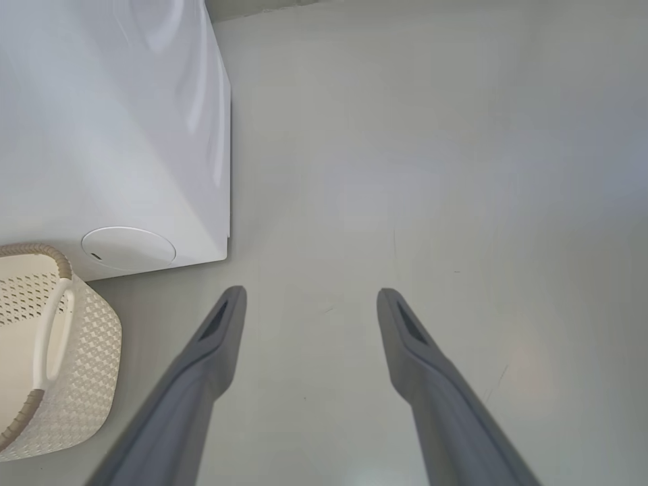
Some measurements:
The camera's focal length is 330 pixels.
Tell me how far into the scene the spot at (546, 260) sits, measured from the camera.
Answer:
41.6 centimetres
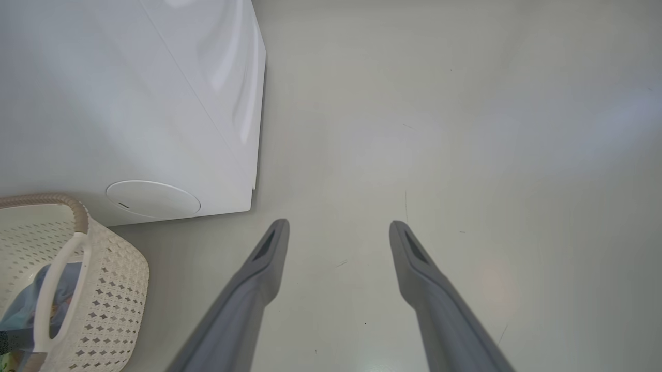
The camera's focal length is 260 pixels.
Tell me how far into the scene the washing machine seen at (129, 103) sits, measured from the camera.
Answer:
19.8 centimetres
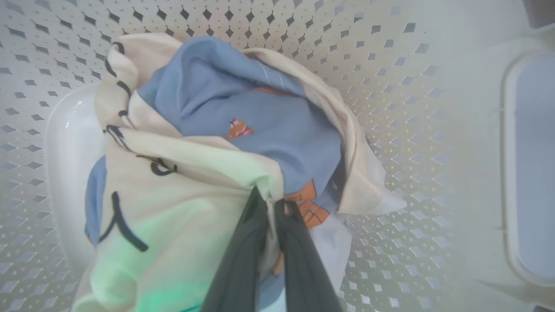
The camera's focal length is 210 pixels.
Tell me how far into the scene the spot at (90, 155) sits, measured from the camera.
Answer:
16.2 centimetres
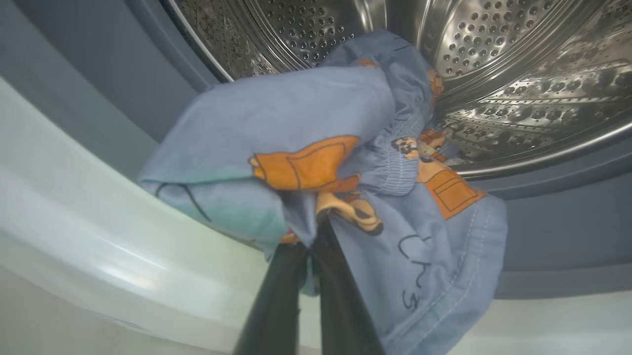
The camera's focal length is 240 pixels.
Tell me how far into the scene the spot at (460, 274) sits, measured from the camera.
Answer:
10.1 centimetres
